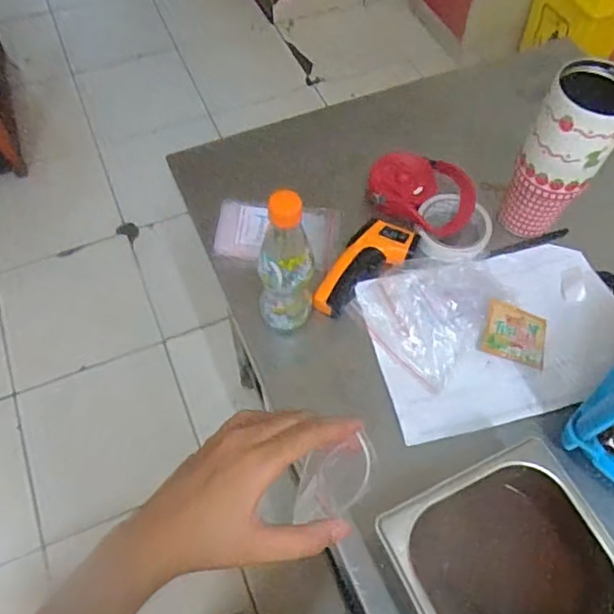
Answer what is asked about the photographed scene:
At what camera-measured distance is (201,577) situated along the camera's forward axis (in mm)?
1246

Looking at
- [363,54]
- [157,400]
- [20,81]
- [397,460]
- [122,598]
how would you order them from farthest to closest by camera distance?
1. [363,54]
2. [20,81]
3. [157,400]
4. [397,460]
5. [122,598]

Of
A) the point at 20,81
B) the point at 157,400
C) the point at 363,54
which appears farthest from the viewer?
the point at 363,54

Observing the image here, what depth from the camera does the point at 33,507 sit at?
4.926ft

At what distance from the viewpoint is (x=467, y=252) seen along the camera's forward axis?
732 millimetres

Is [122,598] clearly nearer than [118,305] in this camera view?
Yes

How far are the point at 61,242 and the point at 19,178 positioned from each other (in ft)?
0.772

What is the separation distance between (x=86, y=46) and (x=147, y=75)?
248 millimetres

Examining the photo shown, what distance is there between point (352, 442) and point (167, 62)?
2021mm

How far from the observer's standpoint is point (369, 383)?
2.162ft

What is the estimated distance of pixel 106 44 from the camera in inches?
80.92

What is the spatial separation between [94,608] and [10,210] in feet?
5.926

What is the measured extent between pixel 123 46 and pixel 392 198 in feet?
5.643

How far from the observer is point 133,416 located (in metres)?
1.584

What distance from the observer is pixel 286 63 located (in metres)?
2.124

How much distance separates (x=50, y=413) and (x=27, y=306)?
1.045ft

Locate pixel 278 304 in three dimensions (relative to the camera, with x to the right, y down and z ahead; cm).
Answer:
(-3.2, -0.2, 64.7)

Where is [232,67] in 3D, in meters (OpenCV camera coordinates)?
(-0.270, -0.866, 2.079)

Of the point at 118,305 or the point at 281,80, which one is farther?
the point at 281,80

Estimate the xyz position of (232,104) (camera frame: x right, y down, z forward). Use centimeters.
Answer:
(-26.2, -71.1, 201.5)

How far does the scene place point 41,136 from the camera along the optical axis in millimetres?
1891

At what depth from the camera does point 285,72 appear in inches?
82.76

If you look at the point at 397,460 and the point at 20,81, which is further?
the point at 20,81
